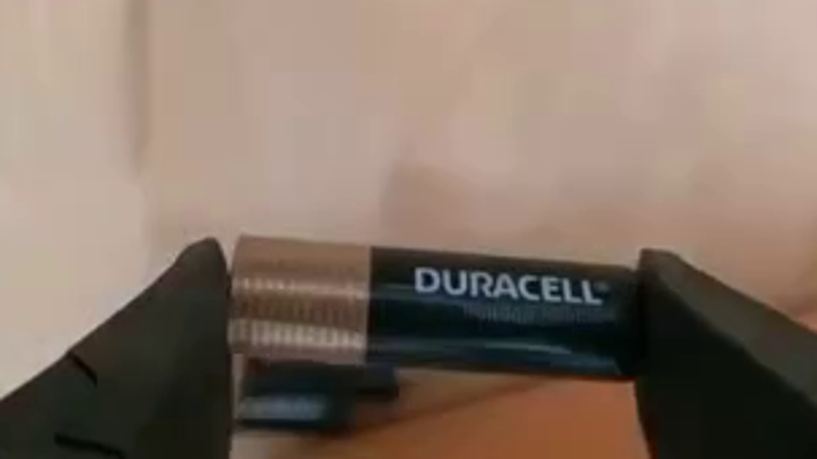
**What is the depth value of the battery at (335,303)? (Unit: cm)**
Approximately 9.2 cm.

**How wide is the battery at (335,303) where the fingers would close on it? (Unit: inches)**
Approximately 0.5 in.

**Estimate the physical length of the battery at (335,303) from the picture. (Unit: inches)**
Approximately 1.7 in.

